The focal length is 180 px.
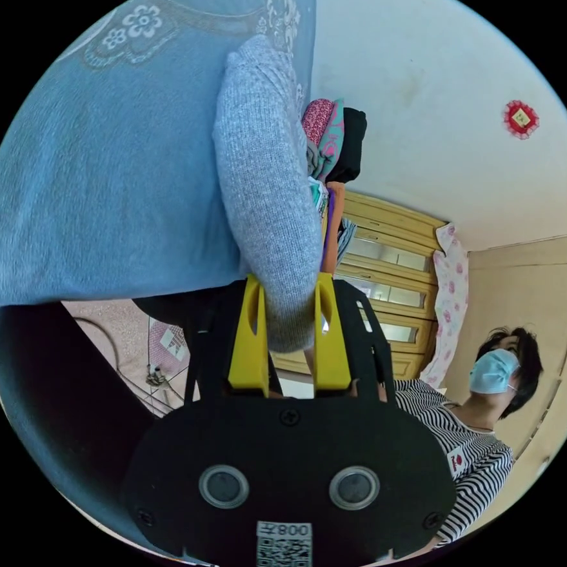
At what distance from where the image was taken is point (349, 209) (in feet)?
5.608

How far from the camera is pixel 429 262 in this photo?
5.383ft

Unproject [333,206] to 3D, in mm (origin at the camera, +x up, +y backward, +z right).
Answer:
(344, -743, 223)

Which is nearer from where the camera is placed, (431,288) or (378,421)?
(378,421)

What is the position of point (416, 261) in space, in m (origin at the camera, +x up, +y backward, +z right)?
(0.239, -1.677, 1.474)

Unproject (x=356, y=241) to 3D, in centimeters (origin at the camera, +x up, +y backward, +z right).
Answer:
(43.0, -173.9, 74.8)

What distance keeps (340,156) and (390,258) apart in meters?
1.365

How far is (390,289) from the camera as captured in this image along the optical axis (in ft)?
5.662

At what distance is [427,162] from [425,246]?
3.226 feet

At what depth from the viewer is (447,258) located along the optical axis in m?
1.554

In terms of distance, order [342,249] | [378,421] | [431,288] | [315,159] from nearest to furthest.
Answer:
[378,421] < [315,159] < [342,249] < [431,288]

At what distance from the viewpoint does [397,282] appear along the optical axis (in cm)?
169.5

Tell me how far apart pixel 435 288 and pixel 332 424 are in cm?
233.5

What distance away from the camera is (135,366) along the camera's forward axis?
0.889m

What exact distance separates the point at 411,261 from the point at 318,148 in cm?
164.1

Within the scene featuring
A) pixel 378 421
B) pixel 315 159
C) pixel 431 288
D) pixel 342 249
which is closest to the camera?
pixel 378 421

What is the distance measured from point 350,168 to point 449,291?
6.131 ft

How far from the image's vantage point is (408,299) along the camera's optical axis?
66.95 inches

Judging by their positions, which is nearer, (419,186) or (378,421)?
(378,421)

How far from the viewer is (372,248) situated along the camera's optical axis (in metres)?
1.737

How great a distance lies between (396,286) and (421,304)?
41.4 cm

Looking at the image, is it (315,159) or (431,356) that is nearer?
(315,159)

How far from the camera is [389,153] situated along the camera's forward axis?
1.028 metres
